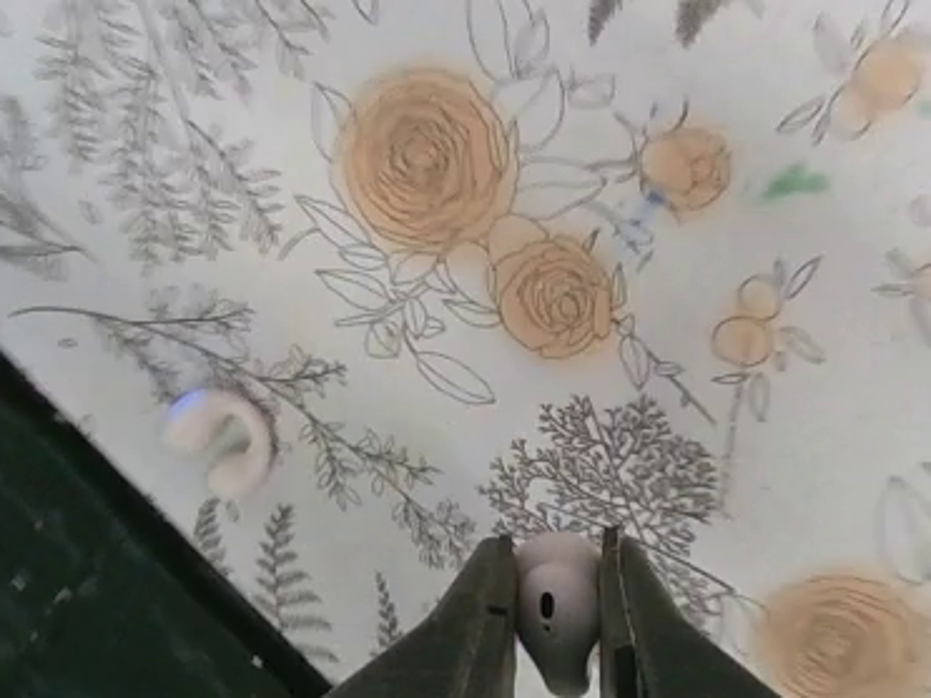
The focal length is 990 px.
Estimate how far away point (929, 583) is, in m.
0.224
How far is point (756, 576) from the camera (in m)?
0.231
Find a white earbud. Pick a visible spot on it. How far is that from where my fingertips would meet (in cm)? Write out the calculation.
Where the fingertips would meet: at (561, 560), depth ≈ 14.9 cm
White earbud: at (222, 423), depth ≈ 23.7 cm
Forward = object depth - fingertip depth = 23.7 - 14.9 = 8.8 cm
Right of the fingertips ≈ -8.3 cm
Down from the fingertips ≈ -2.1 cm
Distance = √(forward² + right² + down²) = √(8.8² + (-8.3)² + (-2.1)²) = 12.3 cm
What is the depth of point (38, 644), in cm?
27.5
